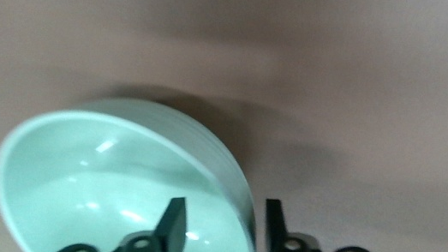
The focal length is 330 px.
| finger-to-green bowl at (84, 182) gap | 95 mm |
